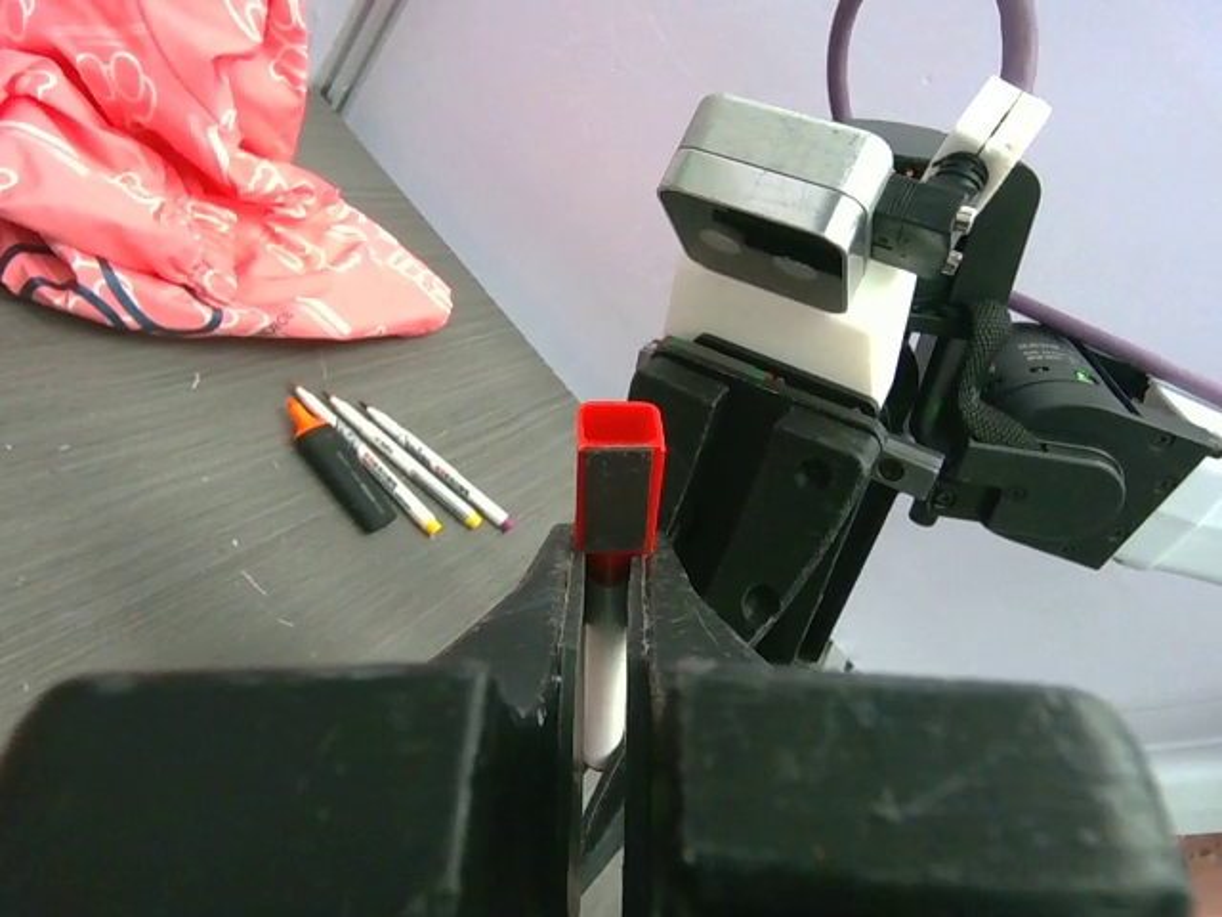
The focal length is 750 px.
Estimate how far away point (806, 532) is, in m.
0.169
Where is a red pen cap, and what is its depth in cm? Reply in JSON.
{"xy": [621, 440], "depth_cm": 11.4}
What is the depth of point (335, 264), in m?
0.529
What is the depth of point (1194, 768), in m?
0.586
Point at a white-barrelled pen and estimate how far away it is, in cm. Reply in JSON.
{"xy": [363, 425], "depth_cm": 49.3}
